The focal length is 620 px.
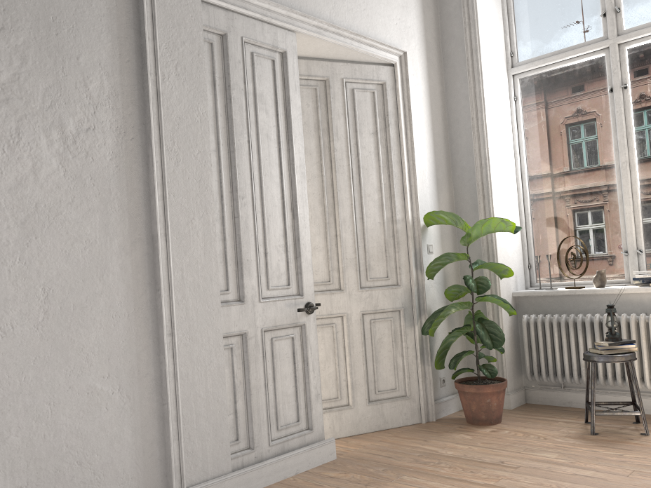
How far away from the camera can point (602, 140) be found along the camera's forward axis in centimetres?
507

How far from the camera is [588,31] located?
16.8ft

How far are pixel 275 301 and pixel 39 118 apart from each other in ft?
5.50

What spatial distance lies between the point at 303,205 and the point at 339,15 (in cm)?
146

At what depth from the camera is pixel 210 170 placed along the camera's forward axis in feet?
11.5

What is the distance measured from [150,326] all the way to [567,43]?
164 inches

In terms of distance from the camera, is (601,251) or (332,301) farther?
(601,251)

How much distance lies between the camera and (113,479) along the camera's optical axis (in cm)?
292

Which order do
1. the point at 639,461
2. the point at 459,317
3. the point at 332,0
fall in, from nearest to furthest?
the point at 639,461 < the point at 332,0 < the point at 459,317

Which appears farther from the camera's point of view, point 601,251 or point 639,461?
point 601,251

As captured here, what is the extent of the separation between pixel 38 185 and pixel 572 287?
4004 mm

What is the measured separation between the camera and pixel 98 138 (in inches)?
119

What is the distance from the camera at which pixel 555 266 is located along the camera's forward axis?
5.33 metres

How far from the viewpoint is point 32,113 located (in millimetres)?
2798

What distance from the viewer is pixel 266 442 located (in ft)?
12.0

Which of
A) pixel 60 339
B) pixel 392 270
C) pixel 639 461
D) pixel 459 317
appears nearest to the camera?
pixel 60 339

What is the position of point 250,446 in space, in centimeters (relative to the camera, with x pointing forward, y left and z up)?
(358, 43, -117)

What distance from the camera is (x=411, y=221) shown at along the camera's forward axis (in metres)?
4.90

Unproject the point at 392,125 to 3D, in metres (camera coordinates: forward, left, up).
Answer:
(4.89, -0.52, 0.93)

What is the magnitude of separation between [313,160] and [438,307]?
1.59 m

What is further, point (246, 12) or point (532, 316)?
point (532, 316)

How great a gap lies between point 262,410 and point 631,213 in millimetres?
3250

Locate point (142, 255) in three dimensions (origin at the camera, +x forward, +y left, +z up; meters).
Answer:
(3.14, 0.93, -0.06)
